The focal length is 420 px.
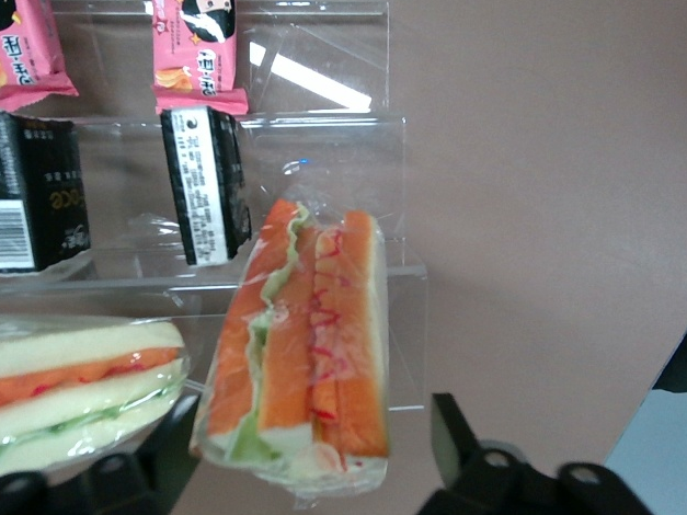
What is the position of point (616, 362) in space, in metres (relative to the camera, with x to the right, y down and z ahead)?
(0.261, 0.100, 0.398)

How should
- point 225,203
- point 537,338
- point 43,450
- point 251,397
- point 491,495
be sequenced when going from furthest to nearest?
point 537,338 → point 225,203 → point 43,450 → point 251,397 → point 491,495

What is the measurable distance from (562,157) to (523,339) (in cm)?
16.5

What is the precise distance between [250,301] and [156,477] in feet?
0.186

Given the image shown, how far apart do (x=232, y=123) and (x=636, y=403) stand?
450mm

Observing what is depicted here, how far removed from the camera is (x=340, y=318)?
0.441 feet

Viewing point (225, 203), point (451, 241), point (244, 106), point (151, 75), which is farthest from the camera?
point (451, 241)

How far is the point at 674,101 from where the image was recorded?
0.348 metres

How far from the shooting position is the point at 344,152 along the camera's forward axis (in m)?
0.338

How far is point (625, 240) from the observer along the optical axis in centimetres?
37.2

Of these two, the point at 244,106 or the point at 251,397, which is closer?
the point at 251,397

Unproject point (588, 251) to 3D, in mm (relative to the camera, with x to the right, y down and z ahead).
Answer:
(219, -5, 372)

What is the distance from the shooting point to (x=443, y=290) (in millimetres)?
370

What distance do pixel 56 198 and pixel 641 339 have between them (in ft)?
1.567

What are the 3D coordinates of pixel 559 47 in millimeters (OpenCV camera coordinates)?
(173, -168, 332)

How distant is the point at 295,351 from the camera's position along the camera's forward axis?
0.123m

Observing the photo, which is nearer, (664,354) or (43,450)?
(43,450)

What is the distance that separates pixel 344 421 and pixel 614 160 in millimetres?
362

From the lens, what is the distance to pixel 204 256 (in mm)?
208

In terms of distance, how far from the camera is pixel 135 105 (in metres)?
0.318

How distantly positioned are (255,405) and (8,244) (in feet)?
0.551

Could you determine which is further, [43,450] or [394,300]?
[394,300]

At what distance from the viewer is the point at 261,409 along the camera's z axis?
0.354ft
